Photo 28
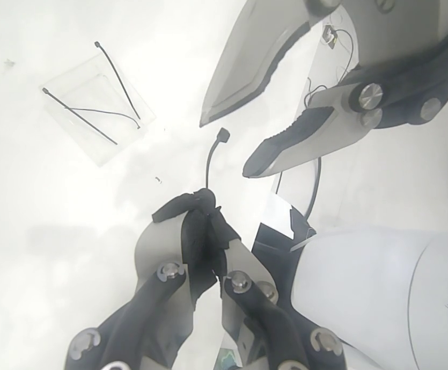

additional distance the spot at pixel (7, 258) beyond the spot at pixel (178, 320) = 17 cm
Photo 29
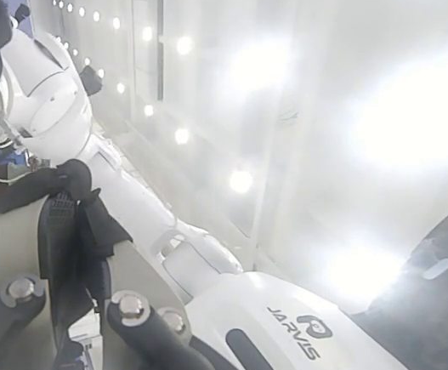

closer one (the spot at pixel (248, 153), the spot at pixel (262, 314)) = the spot at pixel (262, 314)
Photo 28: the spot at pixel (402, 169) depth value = 224 cm
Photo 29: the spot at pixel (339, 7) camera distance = 578 cm
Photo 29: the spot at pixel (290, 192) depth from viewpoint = 674 cm
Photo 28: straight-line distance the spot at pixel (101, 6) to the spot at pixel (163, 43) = 9 cm
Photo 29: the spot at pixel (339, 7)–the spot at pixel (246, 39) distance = 128 cm
